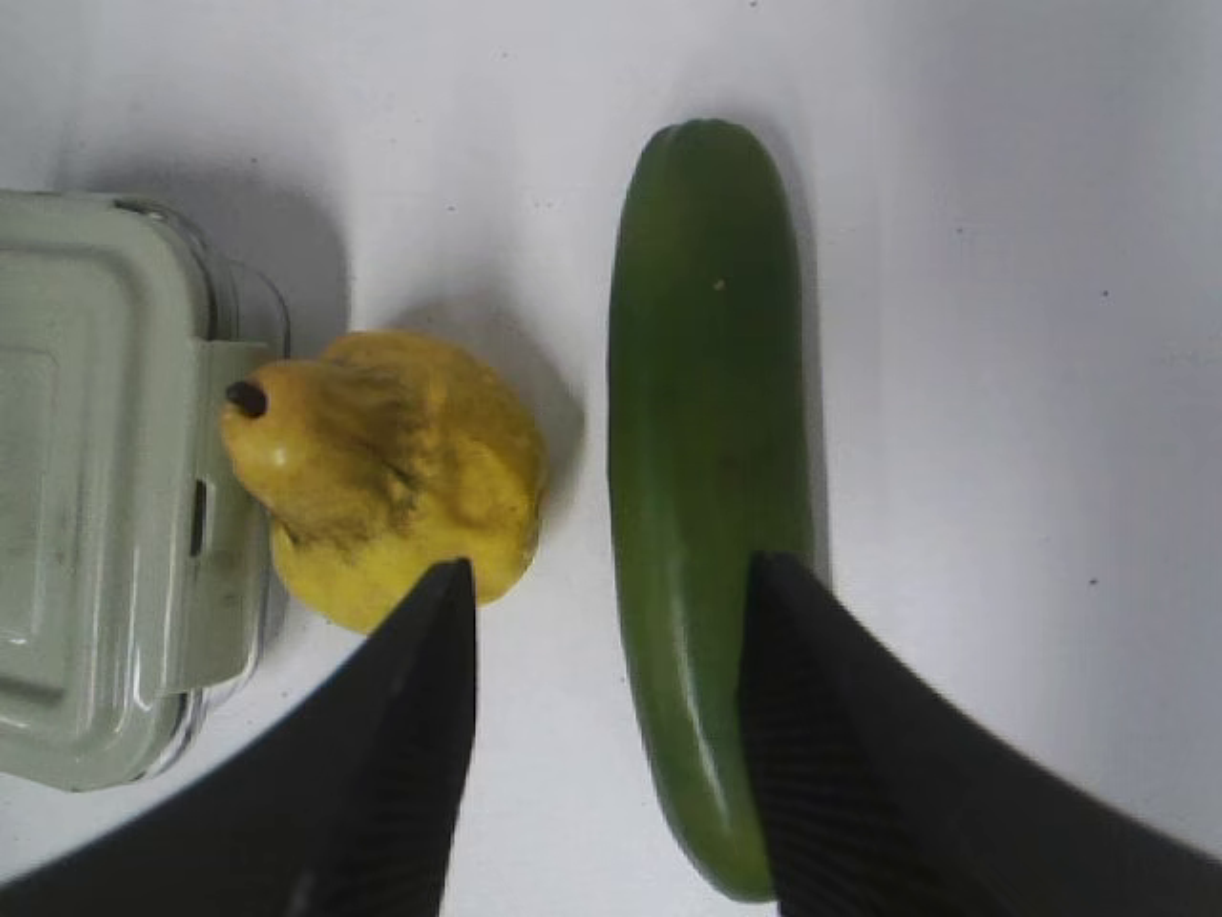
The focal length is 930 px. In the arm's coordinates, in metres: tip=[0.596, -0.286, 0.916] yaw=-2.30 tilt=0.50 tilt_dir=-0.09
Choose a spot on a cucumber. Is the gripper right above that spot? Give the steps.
Cucumber: pixel (703, 478)
Where the gripper would land: (717, 531)
Error right in the picture ≈ -0.004 m
Error up in the picture ≈ 0.012 m
Picture right, in the arm's axes = (cos(yaw), sin(yaw)) = (cos(-2.30), sin(-2.30)) = (-0.666, -0.746)
Picture up, in the arm's axes = (-sin(yaw), cos(yaw)) = (0.746, -0.666)
Move = error right × picture right + error up × picture up = -0.004 × (-0.666, -0.746) + 0.012 × (0.746, -0.666) = (0.012, -0.005) m
Target = tip + move = (0.596, -0.286) + (0.012, -0.005) = (0.608, -0.291) m
Distance to move = √(0.012² + (-0.005)²) = 0.013 m
Lined up (within 0.02 m)? 0.013 < 0.02, so yes
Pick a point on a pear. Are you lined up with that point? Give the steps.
Pear: pixel (390, 478)
Where the gripper would land: (717, 531)
Error right in the picture ≈ -0.067 m
Error up in the picture ≈ 0.012 m
Picture right, in the arm's axes = (cos(yaw), sin(yaw)) = (cos(-2.30), sin(-2.30)) = (-0.666, -0.746)
Picture up, in the arm's axes = (-sin(yaw), cos(yaw)) = (0.746, -0.666)
Move = error right × picture right + error up × picture up = -0.067 × (-0.666, -0.746) + 0.012 × (0.746, -0.666) = (0.054, 0.042) m
Target = tip + move = (0.596, -0.286) + (0.054, 0.042) = (0.650, -0.244) m
Distance to move = √(0.054² + 0.042²) = 0.068 m
Lined up (within 0.02 m)? 0.068 ≥ 0.02, so no
